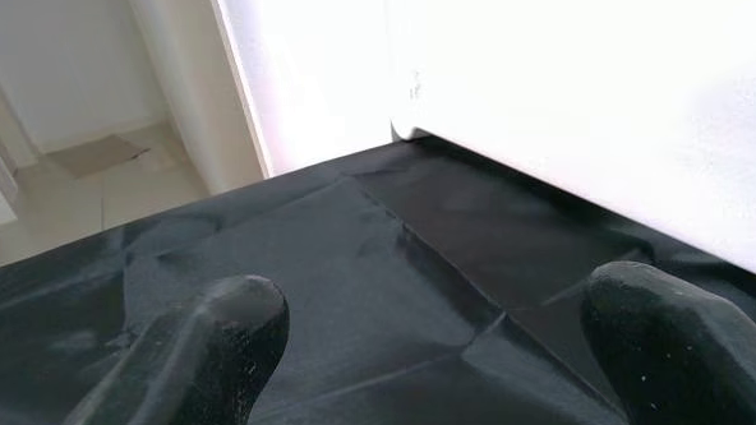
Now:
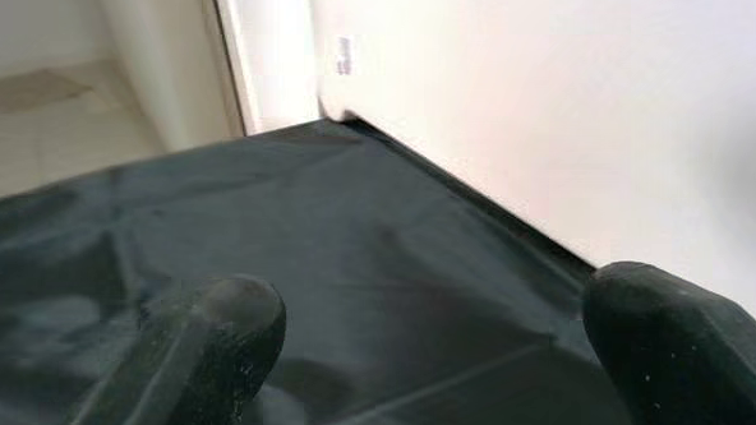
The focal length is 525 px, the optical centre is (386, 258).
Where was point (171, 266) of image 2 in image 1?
[171, 295]
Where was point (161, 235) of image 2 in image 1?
[165, 273]
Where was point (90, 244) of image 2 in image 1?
[107, 284]
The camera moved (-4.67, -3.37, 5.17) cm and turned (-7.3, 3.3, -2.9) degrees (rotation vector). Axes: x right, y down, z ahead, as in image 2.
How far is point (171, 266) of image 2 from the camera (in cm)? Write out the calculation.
Match in image 1: (171, 295)
Lens distortion: small
Corrected for the turn = (171, 295) rotated by (7.3, -3.3, 2.9) degrees = (135, 216)
Shift in y = 216 − 266 = -50 px
Pixels from centre = 216 − 258 = -42 px
Depth = (focal length × move down − pixels from centre × move ahead) ÷ shift = (525 × (-3.37) − (-42) × 5.17) ÷ (-50) = (-1769.25 − (-217.14)) ÷ (-50) = -1552.11 ÷ (-50) = 31.0 cm
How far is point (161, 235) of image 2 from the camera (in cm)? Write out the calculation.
Match in image 1: (165, 273)
Lens distortion: small
Corrected for the turn = (165, 273) rotated by (7.3, -3.3, 2.9) degrees = (128, 193)
Shift in y = 193 − 235 = -42 px
Pixels from centre = 193 − 258 = -65 px
Depth = (focal length × move down − pixels from centre × move ahead) ÷ shift = (525 × (-3.37) − (-65) × 5.17) ÷ (-42) = (-1769.25 − (-336.05)) ÷ (-42) = -1433.2 ÷ (-42) = 34.1 cm
